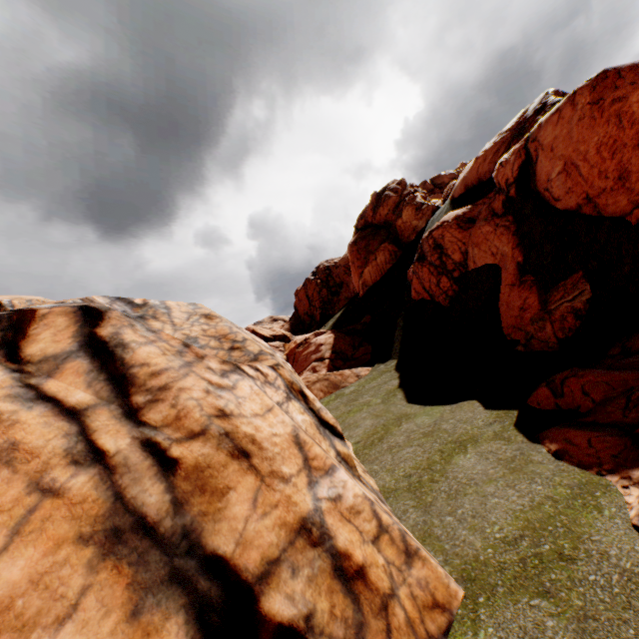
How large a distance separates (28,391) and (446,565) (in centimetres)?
696

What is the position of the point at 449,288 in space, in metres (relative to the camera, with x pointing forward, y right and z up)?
(16.84, 6.87, 1.66)

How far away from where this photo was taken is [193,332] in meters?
8.39

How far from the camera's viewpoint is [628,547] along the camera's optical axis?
472cm

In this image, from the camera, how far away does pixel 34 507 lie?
3.27m

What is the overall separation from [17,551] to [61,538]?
1.06 ft

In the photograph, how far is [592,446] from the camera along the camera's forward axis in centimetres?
665

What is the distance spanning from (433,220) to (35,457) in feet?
85.0

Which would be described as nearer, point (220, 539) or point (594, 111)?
point (220, 539)

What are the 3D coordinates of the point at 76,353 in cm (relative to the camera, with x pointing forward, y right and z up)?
(482, -367, -52)

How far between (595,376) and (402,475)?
554 cm

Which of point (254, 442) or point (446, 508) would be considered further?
point (446, 508)

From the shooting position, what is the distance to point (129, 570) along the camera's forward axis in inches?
130

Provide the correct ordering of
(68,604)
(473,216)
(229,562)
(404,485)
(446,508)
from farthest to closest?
(473,216) → (404,485) → (446,508) → (229,562) → (68,604)

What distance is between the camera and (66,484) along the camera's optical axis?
11.5 feet

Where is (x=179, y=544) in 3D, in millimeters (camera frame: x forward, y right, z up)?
(3664, -1609, -2582)

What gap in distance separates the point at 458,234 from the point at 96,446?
17.4 meters

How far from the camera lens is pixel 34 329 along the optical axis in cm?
482

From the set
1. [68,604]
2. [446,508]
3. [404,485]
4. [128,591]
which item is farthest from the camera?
[404,485]

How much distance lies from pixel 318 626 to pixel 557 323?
38.5 ft

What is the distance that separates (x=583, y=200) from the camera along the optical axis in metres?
11.1

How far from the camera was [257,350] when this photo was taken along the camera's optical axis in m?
8.44

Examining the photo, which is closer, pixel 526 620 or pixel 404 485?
pixel 526 620
